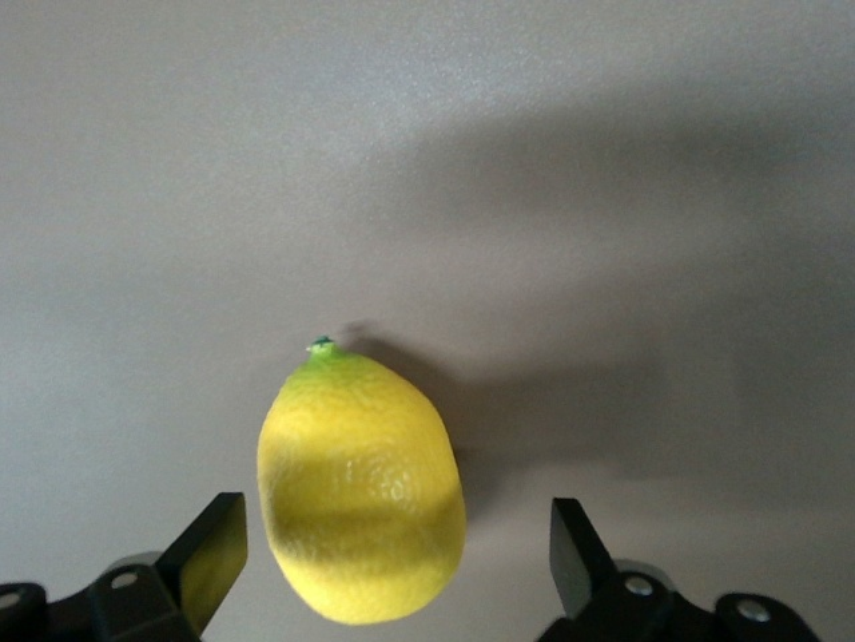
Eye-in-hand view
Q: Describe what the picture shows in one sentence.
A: A yellow lemon with a green tip lies on a plain grey surface between two black gripper fingers.
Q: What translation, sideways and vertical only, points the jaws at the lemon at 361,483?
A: The move is 9 mm left and 22 mm up.
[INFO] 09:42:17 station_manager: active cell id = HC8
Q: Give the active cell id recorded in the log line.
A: The cell id is HC8.
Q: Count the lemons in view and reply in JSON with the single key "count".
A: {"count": 1}
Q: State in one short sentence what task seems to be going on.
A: The gripper seems to be about to pick up a lemon.
